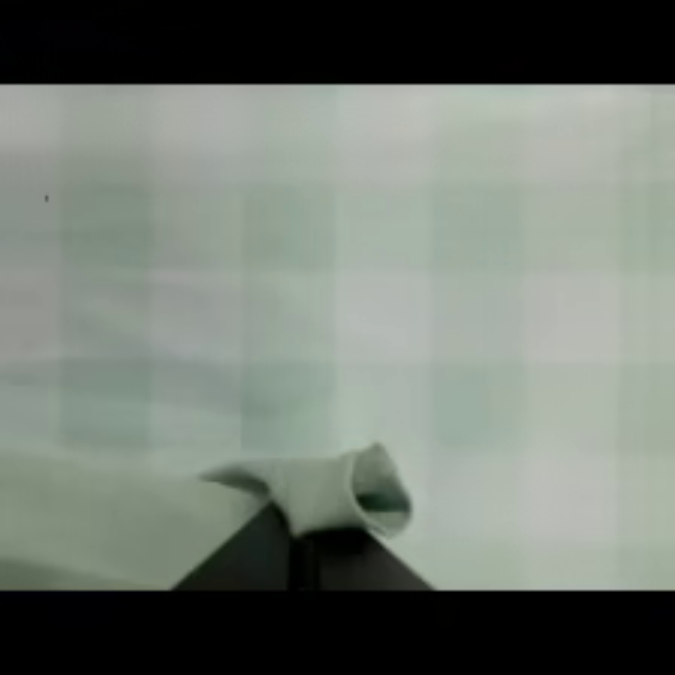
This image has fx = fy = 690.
Q: Using depth, how far is the spot at column 263, row 342 from the spot at column 185, row 109?
A: About 10.4 cm
Q: Say how far the spot at column 438, row 209 is from the spot at column 360, row 320.
A: About 5.8 cm
Q: Is the spot at column 185, row 109 more distant from the camera than 12 cm?
A: Yep
Q: how far away is the spot at column 100, row 387 from the spot at column 119, row 332
A: About 2.5 cm
Q: What's the camera's distance to the spot at column 432, row 320?
A: About 29.6 cm
Q: How far does the camera sit from the spot at column 100, row 387?
A: About 30.2 cm
